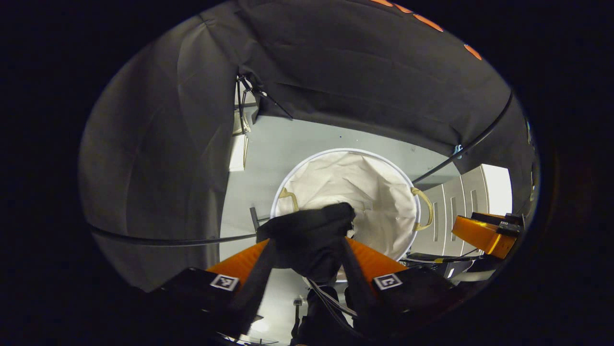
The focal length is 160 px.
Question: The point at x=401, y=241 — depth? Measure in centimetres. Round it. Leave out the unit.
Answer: 33

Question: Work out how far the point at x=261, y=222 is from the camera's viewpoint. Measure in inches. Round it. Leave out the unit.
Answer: 30

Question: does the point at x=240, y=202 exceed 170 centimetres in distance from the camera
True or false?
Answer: false

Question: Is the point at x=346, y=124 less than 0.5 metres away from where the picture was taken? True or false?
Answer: false

